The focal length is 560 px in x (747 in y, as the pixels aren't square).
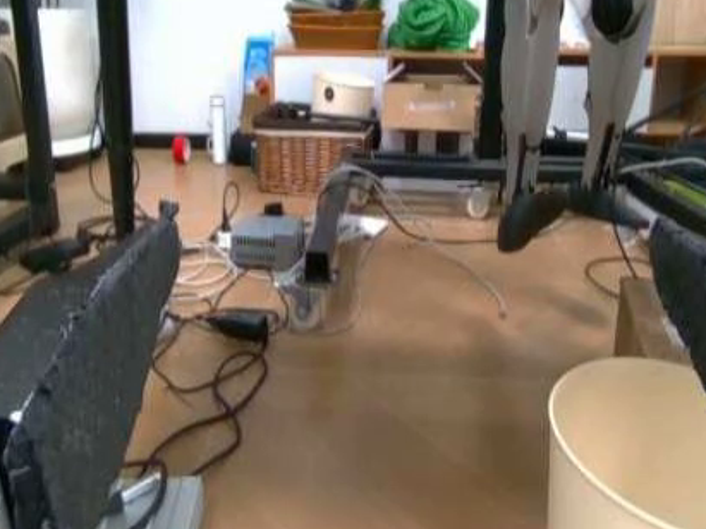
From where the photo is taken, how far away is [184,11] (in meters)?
2.481

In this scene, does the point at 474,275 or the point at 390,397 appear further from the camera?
the point at 474,275

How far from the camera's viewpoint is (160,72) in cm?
255.1

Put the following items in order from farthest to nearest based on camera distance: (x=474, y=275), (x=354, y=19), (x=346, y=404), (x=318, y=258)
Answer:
(x=354, y=19)
(x=474, y=275)
(x=318, y=258)
(x=346, y=404)

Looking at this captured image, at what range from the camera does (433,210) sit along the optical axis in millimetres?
1881

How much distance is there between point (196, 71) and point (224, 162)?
1.312 ft

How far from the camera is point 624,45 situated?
1.093m

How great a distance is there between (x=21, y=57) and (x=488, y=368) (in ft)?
4.627

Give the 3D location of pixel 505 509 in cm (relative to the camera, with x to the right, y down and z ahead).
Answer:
(21.8, 25.9, 79.9)

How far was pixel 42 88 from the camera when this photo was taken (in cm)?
158.8

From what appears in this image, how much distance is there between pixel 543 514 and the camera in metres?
0.789

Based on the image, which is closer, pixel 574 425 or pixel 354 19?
pixel 574 425

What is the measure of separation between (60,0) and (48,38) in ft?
1.351

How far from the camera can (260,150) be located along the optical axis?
2004 millimetres

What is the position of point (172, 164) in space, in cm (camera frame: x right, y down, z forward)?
(-78.2, -33.2, 240.0)

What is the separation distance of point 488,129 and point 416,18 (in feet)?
1.831

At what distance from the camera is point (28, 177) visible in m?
1.621
